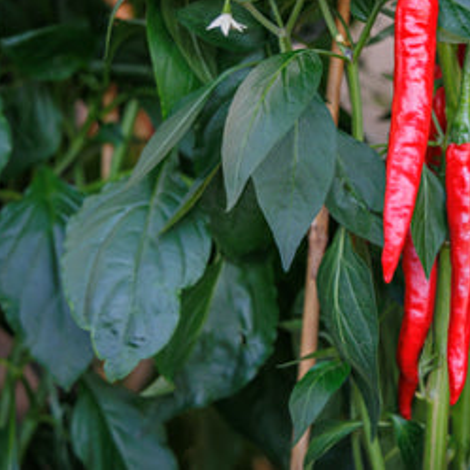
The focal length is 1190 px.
deeper of the large green leaf at (38, 274) and the red chili pepper at (408, 110) = large green leaf
direct distance the red chili pepper at (408, 110)–the large green leaf at (38, 274) (millimetres) = 223
